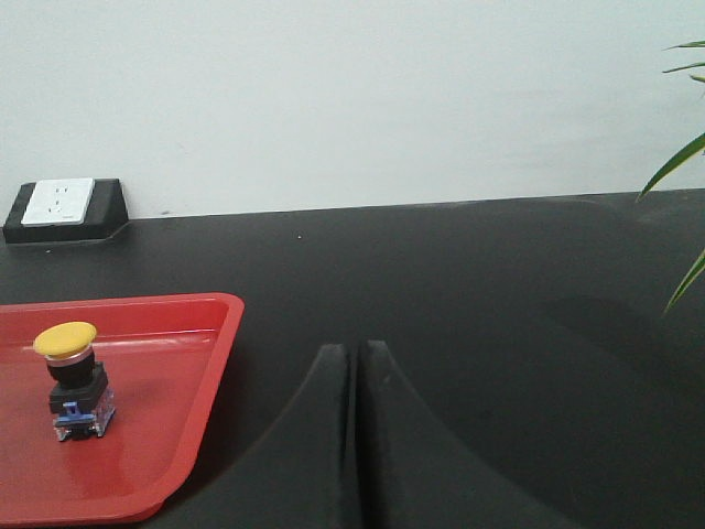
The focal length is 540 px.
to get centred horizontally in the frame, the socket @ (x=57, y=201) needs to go right.
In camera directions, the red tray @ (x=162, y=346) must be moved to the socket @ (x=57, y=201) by 26.1 cm left, 16.0 cm up and 30.8 cm forward.
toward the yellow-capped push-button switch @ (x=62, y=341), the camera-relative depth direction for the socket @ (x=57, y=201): closer
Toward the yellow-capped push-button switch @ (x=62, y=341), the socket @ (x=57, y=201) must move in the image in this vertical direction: down.
